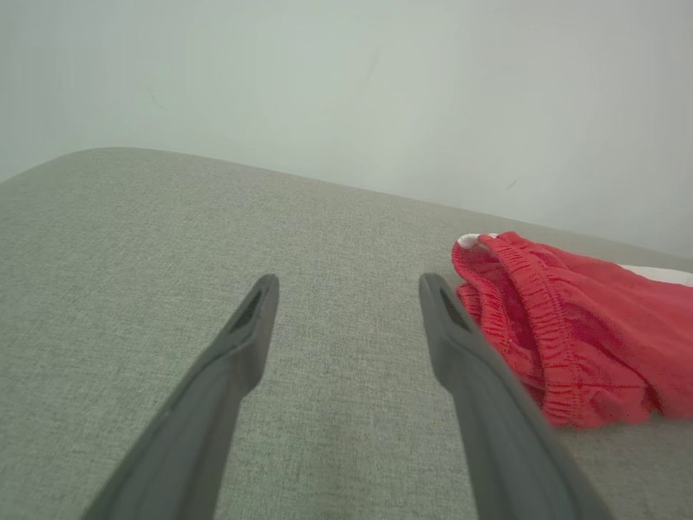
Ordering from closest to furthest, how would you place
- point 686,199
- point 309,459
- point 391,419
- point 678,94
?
point 309,459 < point 391,419 < point 678,94 < point 686,199

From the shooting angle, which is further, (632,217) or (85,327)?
(632,217)

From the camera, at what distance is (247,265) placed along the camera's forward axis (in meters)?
0.26

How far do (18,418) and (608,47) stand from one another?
74.3 centimetres

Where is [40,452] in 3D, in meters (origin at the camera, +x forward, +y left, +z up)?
(0.140, 0.134, -0.084)

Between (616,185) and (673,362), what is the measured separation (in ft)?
1.75

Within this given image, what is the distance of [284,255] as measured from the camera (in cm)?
27.1

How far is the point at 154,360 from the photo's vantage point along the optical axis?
0.18m

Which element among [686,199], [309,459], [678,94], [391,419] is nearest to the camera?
[309,459]

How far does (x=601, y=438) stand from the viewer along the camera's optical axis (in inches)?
7.72

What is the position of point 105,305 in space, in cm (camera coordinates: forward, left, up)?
(20.5, 14.7, -2.8)

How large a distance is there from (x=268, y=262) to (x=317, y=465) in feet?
0.48

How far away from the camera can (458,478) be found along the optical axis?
0.16m

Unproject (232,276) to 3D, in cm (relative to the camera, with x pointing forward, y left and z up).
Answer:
(24.3, 7.9, -1.2)

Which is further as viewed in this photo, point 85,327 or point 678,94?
point 678,94

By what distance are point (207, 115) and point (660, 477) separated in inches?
25.73

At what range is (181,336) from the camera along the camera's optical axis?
197 mm

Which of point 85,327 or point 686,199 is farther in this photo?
point 686,199

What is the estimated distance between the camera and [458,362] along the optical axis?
7.9 cm

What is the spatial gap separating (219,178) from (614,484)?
40.4 centimetres

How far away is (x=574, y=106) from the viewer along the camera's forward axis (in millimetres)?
541

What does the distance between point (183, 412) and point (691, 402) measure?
0.941 ft

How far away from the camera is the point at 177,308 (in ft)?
0.69
